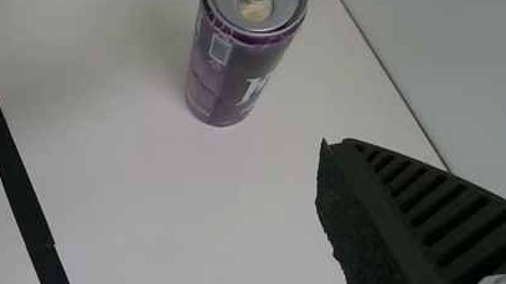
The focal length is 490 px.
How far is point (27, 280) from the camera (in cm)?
34.4
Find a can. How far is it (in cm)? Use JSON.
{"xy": [241, 45], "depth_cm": 25.2}
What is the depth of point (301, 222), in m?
0.367
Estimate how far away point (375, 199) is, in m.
0.090
